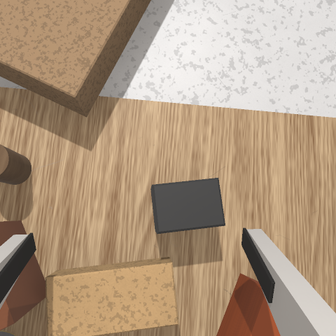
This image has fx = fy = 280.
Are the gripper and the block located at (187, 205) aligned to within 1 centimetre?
no

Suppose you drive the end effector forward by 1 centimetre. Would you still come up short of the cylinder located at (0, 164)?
yes

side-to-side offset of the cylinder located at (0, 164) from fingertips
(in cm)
left by 6.8

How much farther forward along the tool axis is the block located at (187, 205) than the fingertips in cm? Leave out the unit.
2.2

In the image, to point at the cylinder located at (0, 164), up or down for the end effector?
up

